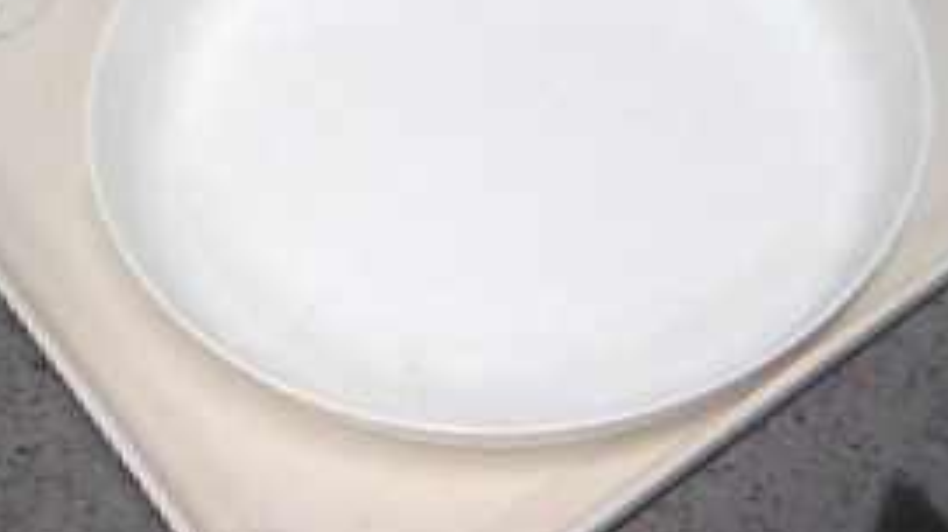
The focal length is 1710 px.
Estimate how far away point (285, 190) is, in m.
0.382
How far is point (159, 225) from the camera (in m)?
0.370
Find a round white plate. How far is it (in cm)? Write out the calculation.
Position in the image: (508, 120)
Edge pixels: (89, 120), (928, 120)
Span in pixels = 928 − 89 = 839 px
True span ≈ 18.2 cm
Distance from the camera = focal length × true span ÷ span in pixels = 1710 × 18.2 ÷ 839 = 37.1 cm
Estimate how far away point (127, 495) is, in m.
0.343
